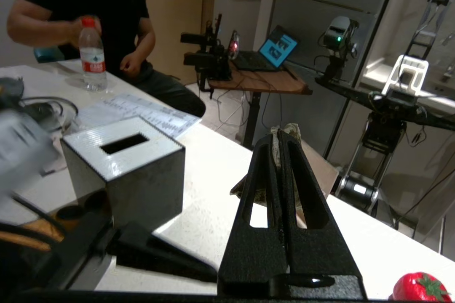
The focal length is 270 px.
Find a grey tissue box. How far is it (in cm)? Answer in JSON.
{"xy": [131, 168], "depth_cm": 39.6}
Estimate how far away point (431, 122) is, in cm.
115.9
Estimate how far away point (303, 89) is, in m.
1.30
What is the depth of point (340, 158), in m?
1.75
